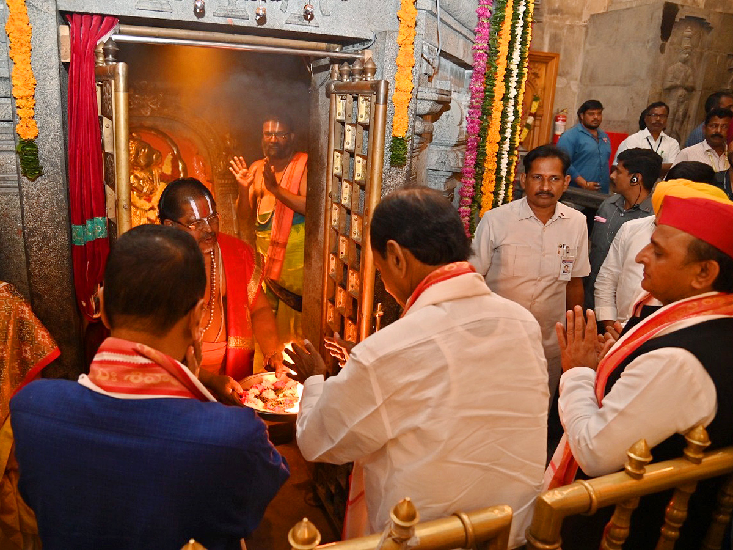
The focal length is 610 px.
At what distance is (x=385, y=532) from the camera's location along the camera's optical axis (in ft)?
4.21

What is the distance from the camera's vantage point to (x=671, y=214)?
6.58 ft

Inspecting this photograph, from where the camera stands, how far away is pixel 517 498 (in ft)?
6.02

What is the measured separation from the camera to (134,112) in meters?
4.48

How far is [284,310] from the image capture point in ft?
17.2

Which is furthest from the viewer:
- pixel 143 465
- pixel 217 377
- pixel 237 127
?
pixel 237 127

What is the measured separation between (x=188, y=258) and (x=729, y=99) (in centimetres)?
856

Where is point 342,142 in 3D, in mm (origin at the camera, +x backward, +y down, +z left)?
(-3734, -810, 144)

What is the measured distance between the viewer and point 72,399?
1421 millimetres

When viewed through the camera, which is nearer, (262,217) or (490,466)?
(490,466)

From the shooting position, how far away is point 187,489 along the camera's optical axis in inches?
55.9

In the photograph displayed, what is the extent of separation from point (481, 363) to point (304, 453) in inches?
25.0

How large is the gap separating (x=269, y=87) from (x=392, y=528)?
13.3 ft

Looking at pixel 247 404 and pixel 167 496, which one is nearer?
pixel 167 496

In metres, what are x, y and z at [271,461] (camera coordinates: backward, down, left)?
(-1.56, 0.48, 0.24)

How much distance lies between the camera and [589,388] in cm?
207

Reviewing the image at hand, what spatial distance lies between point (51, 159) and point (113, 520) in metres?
2.59

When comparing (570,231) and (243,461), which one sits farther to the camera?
(570,231)

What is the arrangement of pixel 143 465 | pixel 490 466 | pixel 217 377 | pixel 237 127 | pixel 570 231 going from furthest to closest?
pixel 237 127
pixel 570 231
pixel 217 377
pixel 490 466
pixel 143 465

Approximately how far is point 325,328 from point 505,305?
2371mm

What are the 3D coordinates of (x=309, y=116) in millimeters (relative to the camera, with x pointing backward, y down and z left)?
(-4594, -1194, 430)

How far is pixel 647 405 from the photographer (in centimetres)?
173

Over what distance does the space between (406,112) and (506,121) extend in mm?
1957
